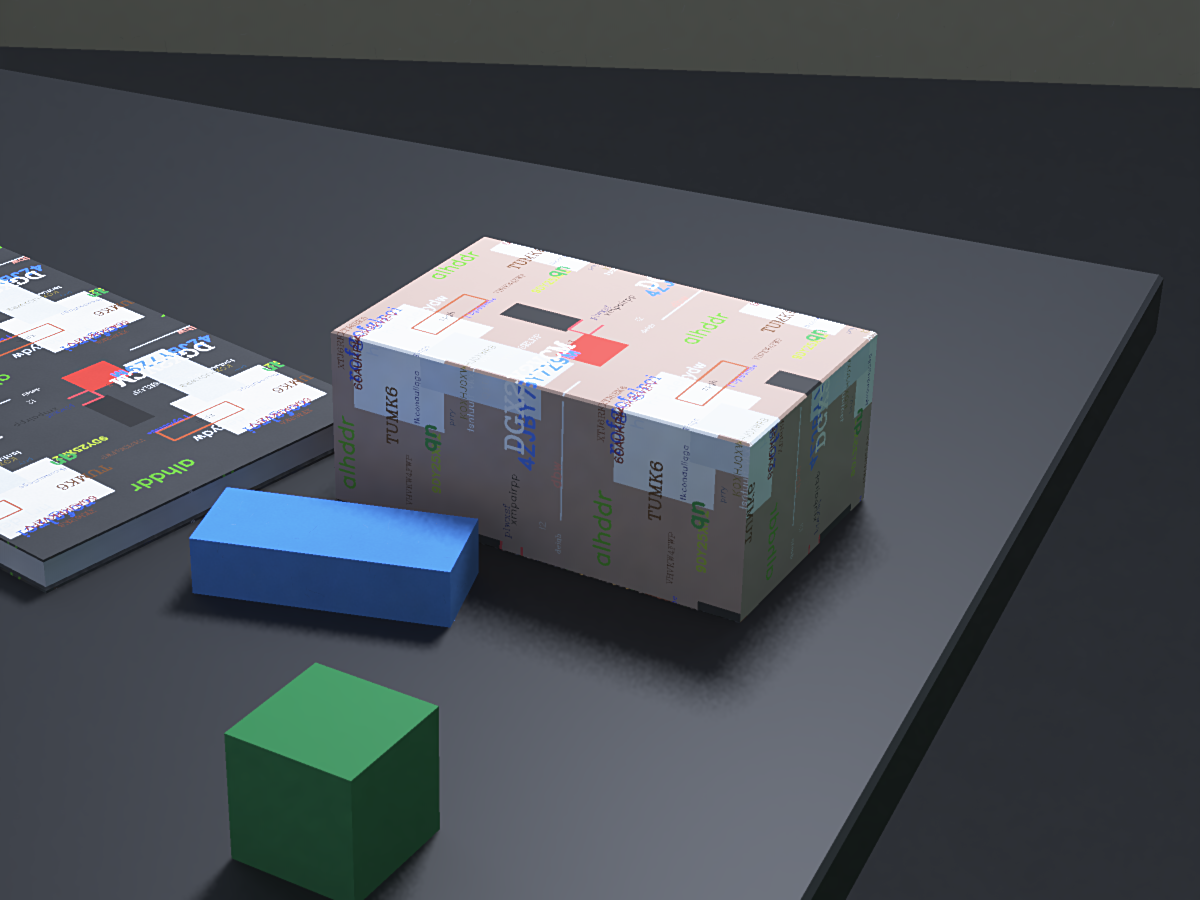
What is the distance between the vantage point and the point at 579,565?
821mm

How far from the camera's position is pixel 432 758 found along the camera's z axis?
68.0 cm

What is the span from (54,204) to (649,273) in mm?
275

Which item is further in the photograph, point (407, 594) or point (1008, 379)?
point (1008, 379)

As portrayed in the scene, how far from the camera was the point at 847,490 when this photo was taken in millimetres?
857

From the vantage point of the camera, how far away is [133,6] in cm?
380.5

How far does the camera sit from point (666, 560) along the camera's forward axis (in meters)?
0.80

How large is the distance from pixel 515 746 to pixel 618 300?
0.638ft

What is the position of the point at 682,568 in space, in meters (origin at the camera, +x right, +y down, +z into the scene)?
(0.027, 0.039, 0.800)

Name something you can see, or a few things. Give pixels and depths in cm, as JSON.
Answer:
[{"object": "block", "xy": [335, 556], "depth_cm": 78.9}]

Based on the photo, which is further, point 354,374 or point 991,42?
point 991,42

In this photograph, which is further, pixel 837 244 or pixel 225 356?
pixel 837 244

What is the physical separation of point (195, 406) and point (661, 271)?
9.46 inches

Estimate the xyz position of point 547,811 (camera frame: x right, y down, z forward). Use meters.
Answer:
(-0.015, 0.104, 0.704)

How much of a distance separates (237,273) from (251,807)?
1.357 ft

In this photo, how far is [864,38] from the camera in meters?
3.78

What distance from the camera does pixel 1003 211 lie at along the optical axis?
3.33 m

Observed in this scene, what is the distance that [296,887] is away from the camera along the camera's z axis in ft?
2.20
